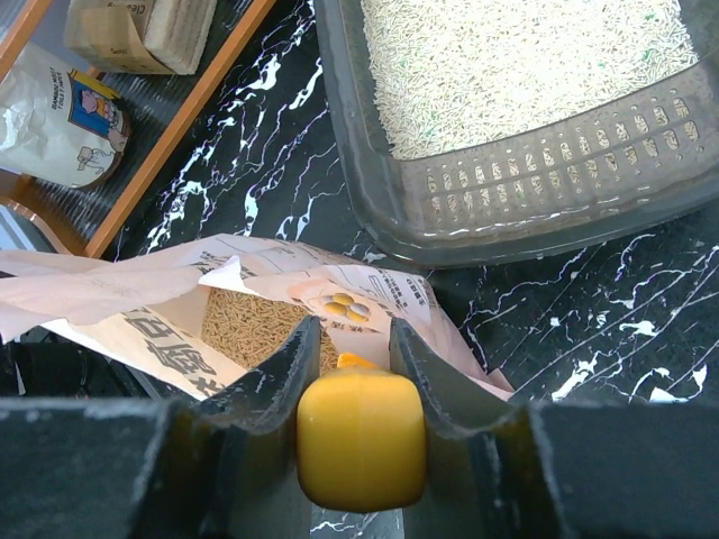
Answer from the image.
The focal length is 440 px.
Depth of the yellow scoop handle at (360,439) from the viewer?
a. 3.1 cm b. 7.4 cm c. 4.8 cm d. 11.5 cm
b.
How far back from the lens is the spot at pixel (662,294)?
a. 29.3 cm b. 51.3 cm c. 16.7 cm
a.
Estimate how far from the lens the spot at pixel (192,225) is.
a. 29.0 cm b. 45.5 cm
b.
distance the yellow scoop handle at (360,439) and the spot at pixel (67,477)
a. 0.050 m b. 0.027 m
a.
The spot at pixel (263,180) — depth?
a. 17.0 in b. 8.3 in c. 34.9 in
a.
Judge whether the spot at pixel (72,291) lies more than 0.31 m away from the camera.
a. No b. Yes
a.
